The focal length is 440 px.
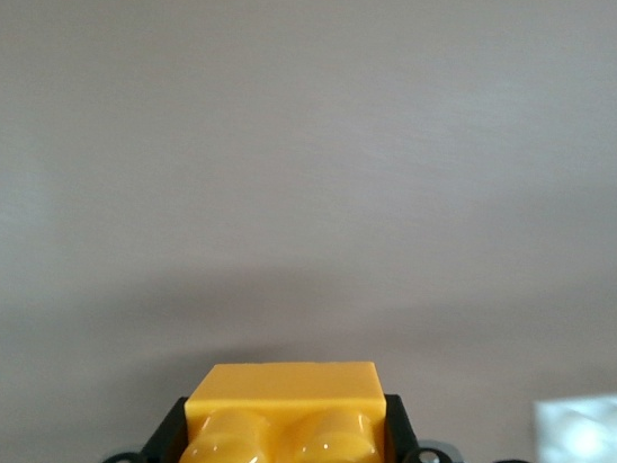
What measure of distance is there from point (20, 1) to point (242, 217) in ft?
0.618

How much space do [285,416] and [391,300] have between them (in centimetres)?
16.6

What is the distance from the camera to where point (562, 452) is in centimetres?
29.0

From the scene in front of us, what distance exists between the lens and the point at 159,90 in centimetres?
27.9

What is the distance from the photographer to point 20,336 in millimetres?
281

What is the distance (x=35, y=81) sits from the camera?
0.277 meters

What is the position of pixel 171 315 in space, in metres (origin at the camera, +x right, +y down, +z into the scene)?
(-0.089, 0.055, 0.283)

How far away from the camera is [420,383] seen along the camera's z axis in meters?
0.288

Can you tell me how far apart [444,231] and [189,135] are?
17.6 cm

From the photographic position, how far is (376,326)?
28.7 centimetres

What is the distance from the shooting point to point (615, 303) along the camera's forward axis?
29.0cm

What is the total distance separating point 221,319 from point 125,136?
131 mm

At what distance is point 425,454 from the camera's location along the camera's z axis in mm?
111

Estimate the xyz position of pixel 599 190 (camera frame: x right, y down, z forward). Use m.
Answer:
(0.195, -0.027, 0.288)

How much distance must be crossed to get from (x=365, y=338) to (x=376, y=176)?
0.107 meters

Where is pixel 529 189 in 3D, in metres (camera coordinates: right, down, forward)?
(0.147, -0.028, 0.287)

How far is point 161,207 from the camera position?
0.923 ft

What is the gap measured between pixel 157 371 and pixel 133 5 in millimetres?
233
